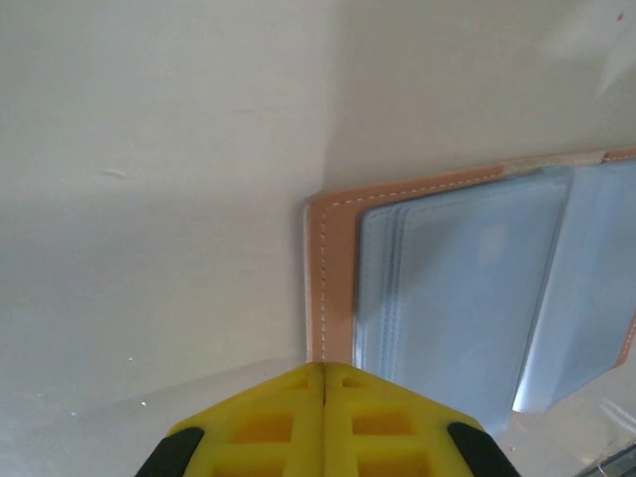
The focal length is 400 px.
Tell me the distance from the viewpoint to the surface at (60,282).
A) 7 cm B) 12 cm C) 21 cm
A)
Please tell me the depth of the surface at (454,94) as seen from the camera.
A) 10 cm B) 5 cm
A)
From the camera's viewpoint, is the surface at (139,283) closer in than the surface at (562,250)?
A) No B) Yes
B)
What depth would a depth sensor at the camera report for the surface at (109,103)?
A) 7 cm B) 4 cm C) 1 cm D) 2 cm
A)
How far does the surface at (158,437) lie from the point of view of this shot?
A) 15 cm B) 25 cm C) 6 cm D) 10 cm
D)
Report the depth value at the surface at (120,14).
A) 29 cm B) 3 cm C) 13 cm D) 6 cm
D)
